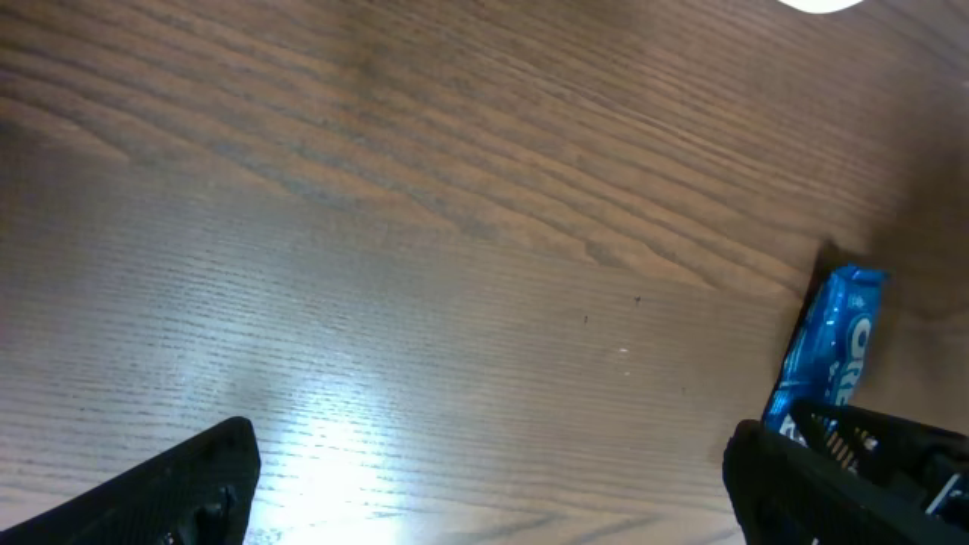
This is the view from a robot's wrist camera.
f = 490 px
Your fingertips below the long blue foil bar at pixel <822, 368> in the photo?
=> Yes.
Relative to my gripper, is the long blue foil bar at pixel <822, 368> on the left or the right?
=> From what I can see, right.
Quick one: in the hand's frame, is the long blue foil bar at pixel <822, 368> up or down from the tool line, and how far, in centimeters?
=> Move the gripper 14.4cm down.
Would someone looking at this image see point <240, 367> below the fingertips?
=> No.
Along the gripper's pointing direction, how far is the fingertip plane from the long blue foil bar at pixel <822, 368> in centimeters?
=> Something like 21.6cm.
